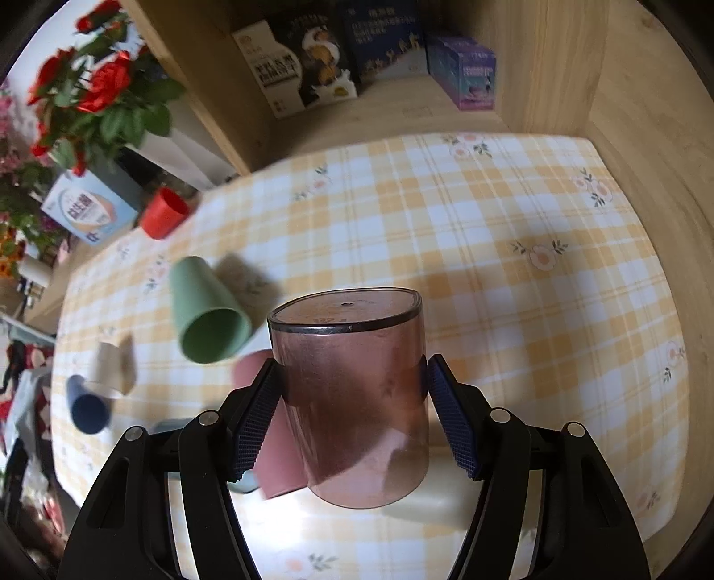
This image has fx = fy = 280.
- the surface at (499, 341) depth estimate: 0.201 m
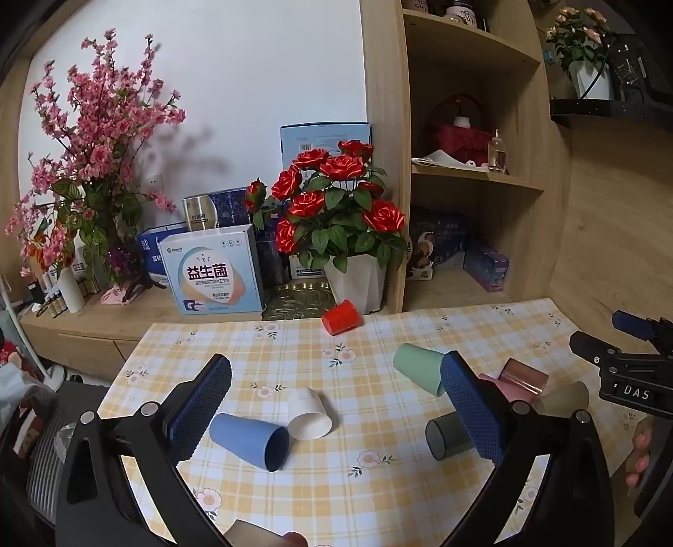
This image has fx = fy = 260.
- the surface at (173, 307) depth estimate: 0.720 m
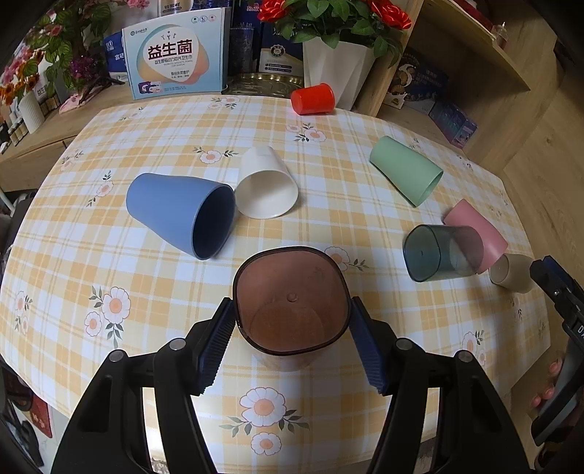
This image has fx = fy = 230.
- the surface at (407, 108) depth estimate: 0.599 m
